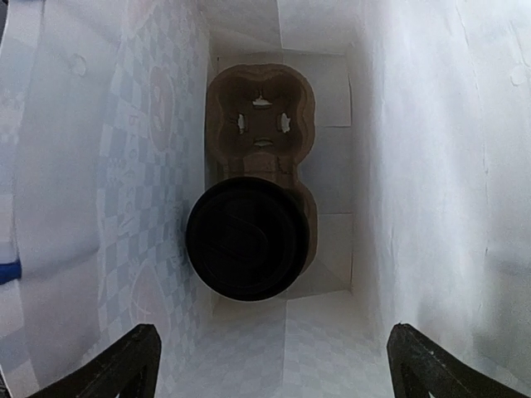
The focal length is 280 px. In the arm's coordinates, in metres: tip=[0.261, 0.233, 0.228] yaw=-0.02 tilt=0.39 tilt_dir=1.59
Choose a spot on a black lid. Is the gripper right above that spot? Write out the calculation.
Black lid: pixel (247, 232)
Where the gripper would land: (276, 273)
Gap right in the picture ≈ -0.019 m
Gap up in the picture ≈ 0.029 m
Picture right, in the arm's axes = (cos(yaw), sin(yaw)) = (cos(-0.02), sin(-0.02)) = (1.000, -0.020)
Picture up, in the arm's axes = (-sin(yaw), cos(yaw)) = (0.020, 1.000)
Move = gap right × picture right + gap up × picture up = -0.019 × (1.000, -0.020) + 0.029 × (0.020, 1.000) = (-0.018, 0.029) m
New position = tip + move = (0.261, 0.233) + (-0.018, 0.029) = (0.243, 0.262) m
Distance to move = √((-0.018)² + 0.029²) = 0.034 m
Lined up (within 0.02 m)? 0.034 ≥ 0.02, so no
